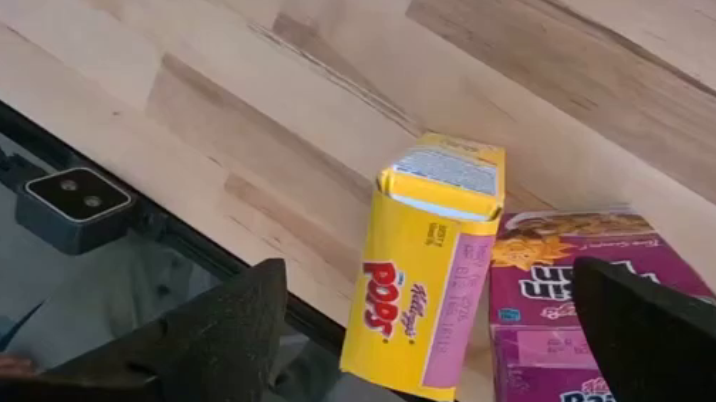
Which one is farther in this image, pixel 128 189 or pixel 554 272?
pixel 128 189

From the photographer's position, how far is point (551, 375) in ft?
0.448

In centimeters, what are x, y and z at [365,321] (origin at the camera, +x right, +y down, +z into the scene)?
(0.3, 3.9, 15.0)

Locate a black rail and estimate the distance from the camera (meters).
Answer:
[141,210], 0.322 meters

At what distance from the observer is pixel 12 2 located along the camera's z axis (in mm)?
313

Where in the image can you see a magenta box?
[574,331]

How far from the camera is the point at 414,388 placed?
150mm

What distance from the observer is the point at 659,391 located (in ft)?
0.241

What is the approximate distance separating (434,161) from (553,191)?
0.109 metres

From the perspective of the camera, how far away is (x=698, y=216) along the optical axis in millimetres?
223

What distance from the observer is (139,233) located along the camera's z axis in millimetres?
328

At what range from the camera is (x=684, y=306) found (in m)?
0.075

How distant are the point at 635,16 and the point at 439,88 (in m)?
0.099

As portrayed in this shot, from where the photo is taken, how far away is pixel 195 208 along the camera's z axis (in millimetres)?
315

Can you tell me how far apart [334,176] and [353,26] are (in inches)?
3.39

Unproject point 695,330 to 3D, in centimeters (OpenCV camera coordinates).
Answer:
(5.1, 2.0, 6.6)

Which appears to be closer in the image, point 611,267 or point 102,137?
point 611,267

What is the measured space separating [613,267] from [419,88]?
17.4 cm

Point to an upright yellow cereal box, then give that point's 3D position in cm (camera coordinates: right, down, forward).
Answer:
(424, 281), at (2.0, 2.4, 13.9)

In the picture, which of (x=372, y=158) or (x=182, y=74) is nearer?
(x=372, y=158)
